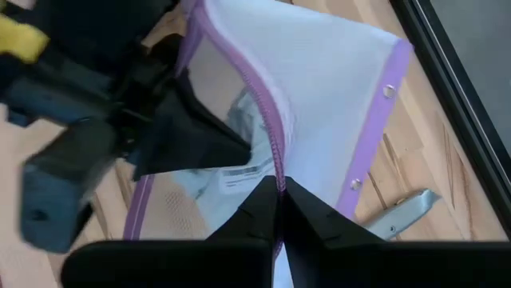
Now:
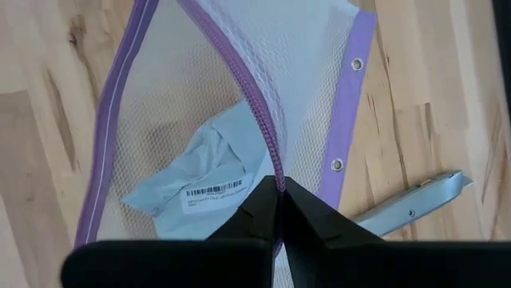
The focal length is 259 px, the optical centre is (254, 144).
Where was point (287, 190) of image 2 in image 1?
on the gripper
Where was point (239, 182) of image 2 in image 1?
hidden
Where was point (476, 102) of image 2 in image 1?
[424, 125]
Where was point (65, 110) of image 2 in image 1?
[97, 195]
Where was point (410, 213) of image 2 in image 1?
[392, 229]
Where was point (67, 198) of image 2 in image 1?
hidden
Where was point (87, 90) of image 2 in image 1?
[112, 176]
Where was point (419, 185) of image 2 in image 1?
[396, 203]
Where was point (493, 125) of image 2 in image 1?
[443, 141]
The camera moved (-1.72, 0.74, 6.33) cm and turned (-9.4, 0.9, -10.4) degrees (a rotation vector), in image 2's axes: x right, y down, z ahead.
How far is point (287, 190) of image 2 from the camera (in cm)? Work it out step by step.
In image 1: it moves with the camera, so can't triangulate
Depth by eye: about 8.7 cm
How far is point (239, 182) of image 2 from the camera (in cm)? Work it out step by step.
In image 1: hidden, so can't triangulate
Depth by eye: about 22.3 cm
